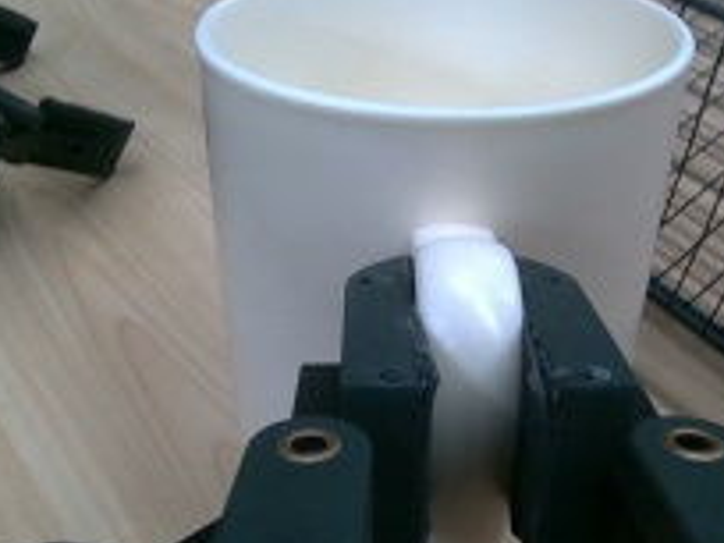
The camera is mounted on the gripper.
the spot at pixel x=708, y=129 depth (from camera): 0.297m
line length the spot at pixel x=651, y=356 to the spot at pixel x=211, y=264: 0.151m
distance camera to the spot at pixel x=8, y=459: 0.232m
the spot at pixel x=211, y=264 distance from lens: 0.274m
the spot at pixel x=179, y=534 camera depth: 0.213m
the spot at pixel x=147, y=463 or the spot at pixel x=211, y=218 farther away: the spot at pixel x=211, y=218
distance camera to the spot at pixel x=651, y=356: 0.236m
